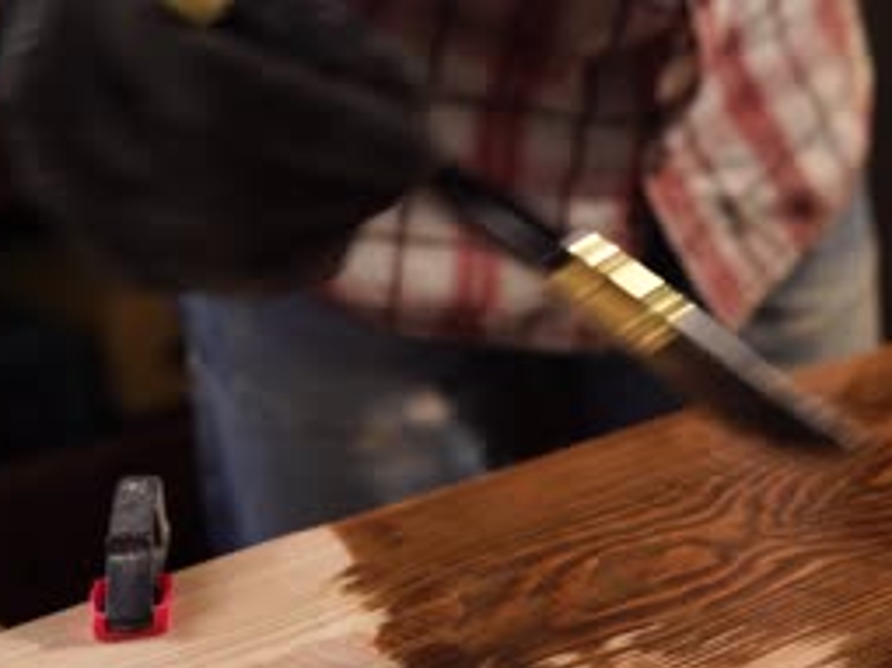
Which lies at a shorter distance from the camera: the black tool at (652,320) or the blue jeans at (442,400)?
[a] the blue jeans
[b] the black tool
b
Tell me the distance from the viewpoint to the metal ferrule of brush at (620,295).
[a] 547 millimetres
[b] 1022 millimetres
b
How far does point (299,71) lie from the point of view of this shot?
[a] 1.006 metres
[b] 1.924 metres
a
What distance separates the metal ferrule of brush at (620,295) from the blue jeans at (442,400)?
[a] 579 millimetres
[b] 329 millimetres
b
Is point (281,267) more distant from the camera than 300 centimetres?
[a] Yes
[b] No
b
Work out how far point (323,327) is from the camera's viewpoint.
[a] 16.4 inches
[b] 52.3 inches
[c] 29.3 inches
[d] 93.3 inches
b
